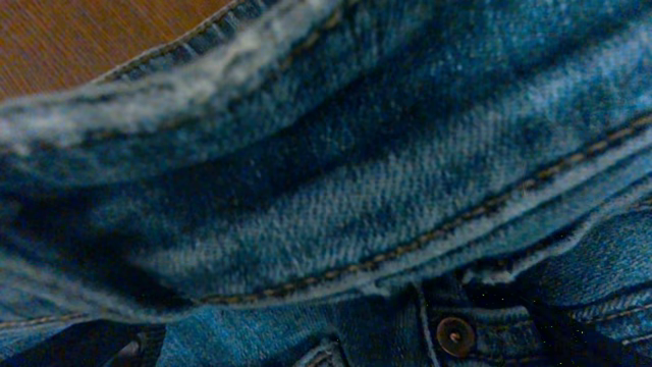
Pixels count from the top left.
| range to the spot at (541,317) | 3 inches |
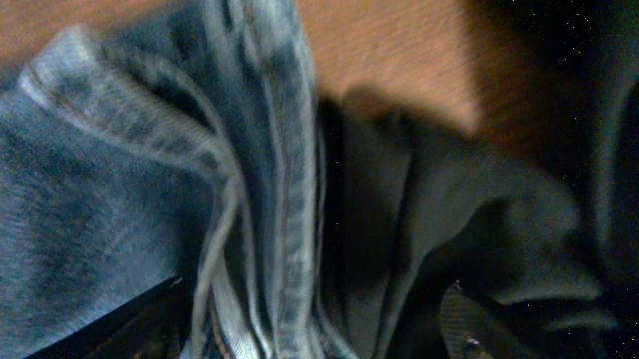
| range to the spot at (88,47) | 4 inches |
